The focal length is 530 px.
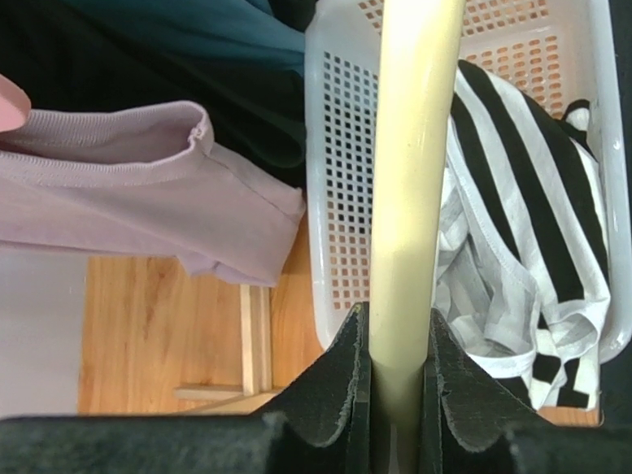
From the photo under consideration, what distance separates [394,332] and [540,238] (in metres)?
0.321

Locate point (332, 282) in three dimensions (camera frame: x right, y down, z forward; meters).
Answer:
(0.017, 0.042, 0.490)

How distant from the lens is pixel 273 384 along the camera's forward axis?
2.071 ft

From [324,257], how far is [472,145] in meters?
0.170

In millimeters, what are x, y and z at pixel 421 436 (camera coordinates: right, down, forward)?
(21, 40, 104)

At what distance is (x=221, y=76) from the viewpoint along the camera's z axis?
399 millimetres

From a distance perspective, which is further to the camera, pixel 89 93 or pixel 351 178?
pixel 351 178

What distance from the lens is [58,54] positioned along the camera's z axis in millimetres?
321

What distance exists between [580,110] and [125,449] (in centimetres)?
44.6

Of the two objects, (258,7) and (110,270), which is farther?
(110,270)

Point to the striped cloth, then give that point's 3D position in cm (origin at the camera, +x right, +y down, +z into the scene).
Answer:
(541, 232), at (17.1, -0.4, 38.0)

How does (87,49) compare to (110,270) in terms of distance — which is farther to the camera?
(110,270)

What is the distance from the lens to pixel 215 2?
0.400m

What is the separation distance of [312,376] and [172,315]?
2.192 ft

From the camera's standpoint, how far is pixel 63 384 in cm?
80.6

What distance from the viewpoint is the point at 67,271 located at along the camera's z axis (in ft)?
2.659

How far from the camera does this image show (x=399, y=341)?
0.097m

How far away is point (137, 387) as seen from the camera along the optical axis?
755 mm
